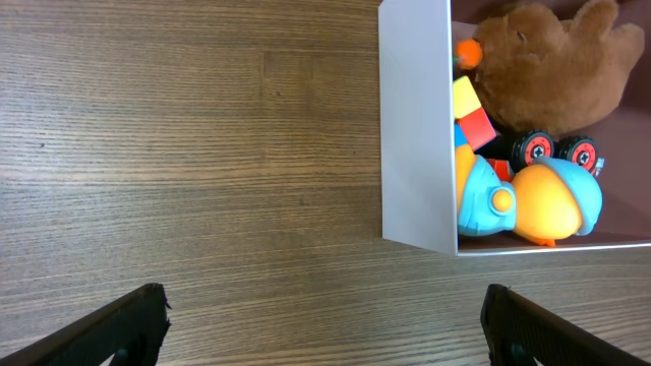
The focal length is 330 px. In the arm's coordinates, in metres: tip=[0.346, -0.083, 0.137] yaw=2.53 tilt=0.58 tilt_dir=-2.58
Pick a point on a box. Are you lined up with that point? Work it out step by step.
Box: at (419, 201)
Spot straight below the gripper: (273, 244)
Offset right in the picture ≈ 0.083 m
Offset up in the picture ≈ 0.031 m
Picture right, in the arm's axes = (cos(yaw), sin(yaw)) = (cos(2.53), sin(2.53)) = (-0.819, 0.574)
Picture up, in the arm's axes = (-sin(yaw), cos(yaw)) = (-0.574, -0.819)
Move = offset right · picture right + offset up · picture up = 0.083 · (-0.819, 0.574) + 0.031 · (-0.574, -0.819) = (-0.086, 0.022) m
Goal = tip + move = (0.346, -0.083) + (-0.086, 0.022) = (0.260, -0.061) m
Distance to move = √((-0.086)² + 0.022²) = 0.089 m
Lined up (within 0.02 m)? 0.089 ≥ 0.02, so no
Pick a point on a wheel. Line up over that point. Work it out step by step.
Wheel: at (577, 146)
Spot straight below the gripper: (273, 244)
Offset right in the picture ≈ 0.207 m
Offset up in the picture ≈ 0.073 m
Picture right, in the arm's axes = (cos(yaw), sin(yaw)) = (cos(2.53), sin(2.53)) = (-0.819, 0.574)
Picture up, in the arm's axes = (-sin(yaw), cos(yaw)) = (-0.574, -0.819)
Move = offset right · picture right + offset up · picture up = 0.207 · (-0.819, 0.574) + 0.073 · (-0.574, -0.819) = (-0.211, 0.059) m
Goal = tip + move = (0.346, -0.083) + (-0.211, 0.059) = (0.135, -0.024) m
Distance to move = √((-0.211)² + 0.059²) = 0.219 m
Lined up before the move (within 0.02 m)? 0.219 ≥ 0.02, so no
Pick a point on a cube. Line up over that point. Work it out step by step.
Cube: at (466, 103)
Spot straight below the gripper: (273, 244)
Offset right in the picture ≈ 0.126 m
Offset up in the picture ≈ 0.101 m
Picture right, in the arm's axes = (cos(yaw), sin(yaw)) = (cos(2.53), sin(2.53)) = (-0.819, 0.574)
Picture up, in the arm's axes = (-sin(yaw), cos(yaw)) = (-0.574, -0.819)
Move = offset right · picture right + offset up · picture up = 0.126 · (-0.819, 0.574) + 0.101 · (-0.574, -0.819) = (-0.161, -0.010) m
Goal = tip + move = (0.346, -0.083) + (-0.161, -0.010) = (0.185, -0.093) m
Distance to move = √((-0.161)² + (-0.010)²) = 0.161 m
Lined up before the move (within 0.02 m)? 0.161 ≥ 0.02, so no
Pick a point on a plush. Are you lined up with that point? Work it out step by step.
Plush: at (552, 71)
Spot straight below the gripper: (273, 244)
Offset right in the picture ≈ 0.183 m
Offset up in the picture ≈ 0.124 m
Picture right, in the arm's axes = (cos(yaw), sin(yaw)) = (cos(2.53), sin(2.53)) = (-0.819, 0.574)
Picture up, in the arm's axes = (-sin(yaw), cos(yaw)) = (-0.574, -0.819)
Move = offset right · picture right + offset up · picture up = 0.183 · (-0.819, 0.574) + 0.124 · (-0.574, -0.819) = (-0.221, 0.003) m
Goal = tip + move = (0.346, -0.083) + (-0.221, 0.003) = (0.125, -0.080) m
Distance to move = √((-0.221)² + 0.003²) = 0.221 m
Lined up (within 0.02 m)? 0.221 ≥ 0.02, so no
